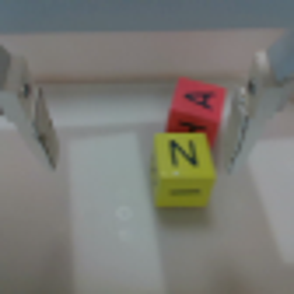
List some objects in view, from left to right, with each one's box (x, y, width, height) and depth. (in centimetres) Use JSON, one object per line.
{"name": "yellow letter cube", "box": [150, 133, 67, 73], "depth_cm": 21.3}
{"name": "red letter cube", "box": [168, 77, 60, 70], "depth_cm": 24.3}

